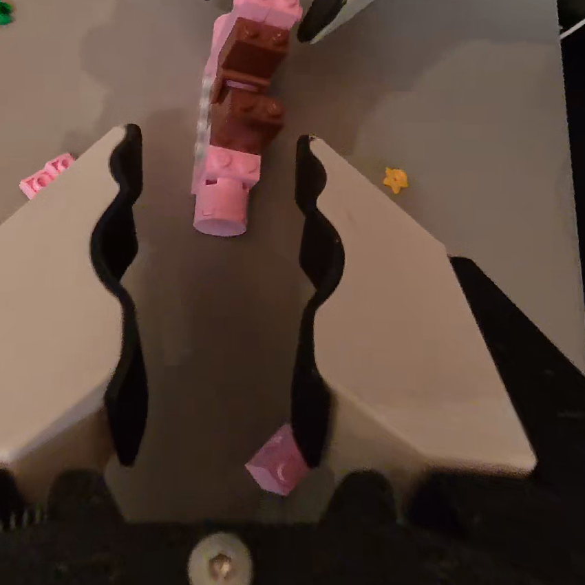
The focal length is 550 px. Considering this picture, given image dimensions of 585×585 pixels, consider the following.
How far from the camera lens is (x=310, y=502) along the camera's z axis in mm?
167

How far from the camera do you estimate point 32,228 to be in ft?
0.305

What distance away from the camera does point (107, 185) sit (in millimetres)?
103

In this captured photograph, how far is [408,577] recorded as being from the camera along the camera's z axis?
0.057m

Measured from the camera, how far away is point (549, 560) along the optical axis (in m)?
0.064

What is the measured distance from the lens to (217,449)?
159 mm

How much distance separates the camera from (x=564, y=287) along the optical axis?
0.224m

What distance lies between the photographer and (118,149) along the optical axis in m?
0.113
